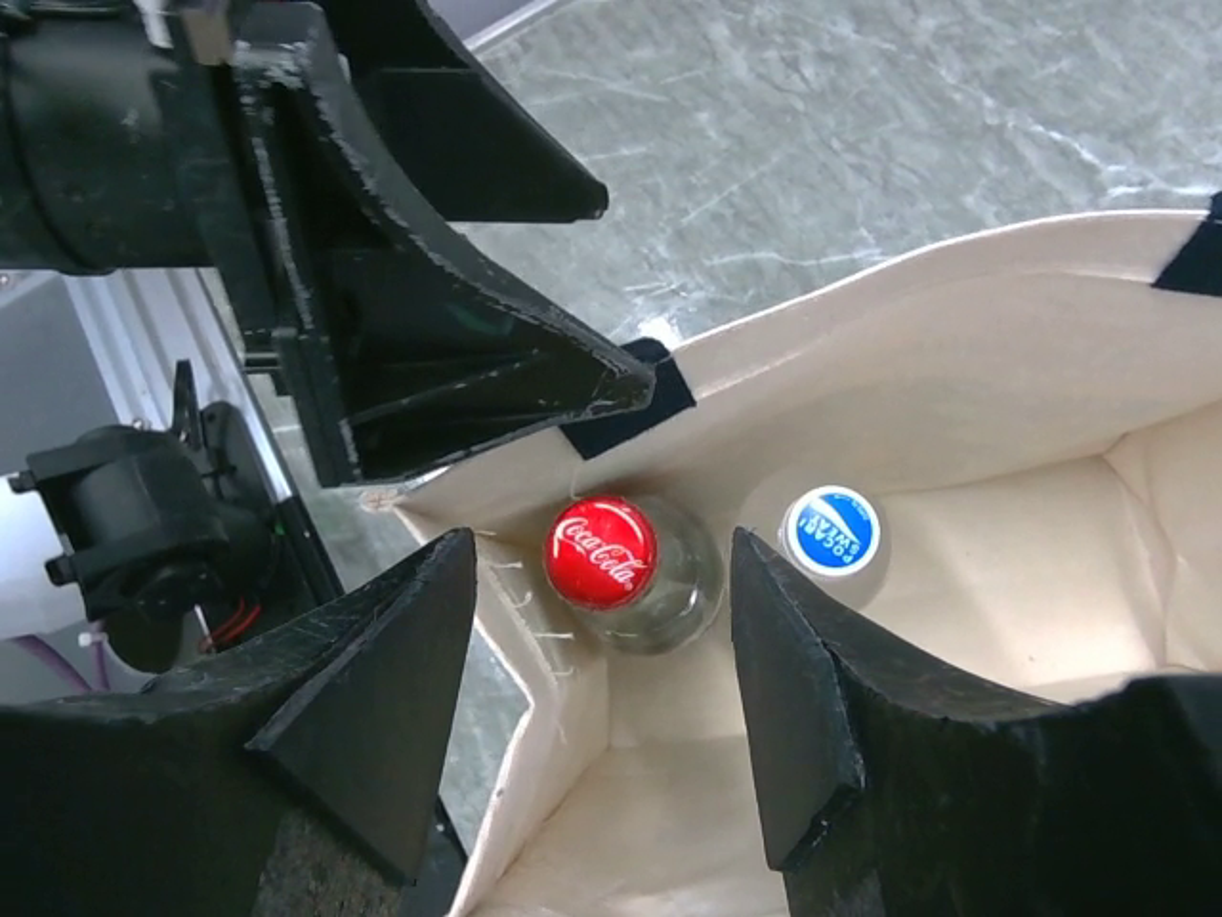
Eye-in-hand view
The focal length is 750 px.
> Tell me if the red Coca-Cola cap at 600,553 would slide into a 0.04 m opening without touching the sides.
yes
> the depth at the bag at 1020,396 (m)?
0.305 m
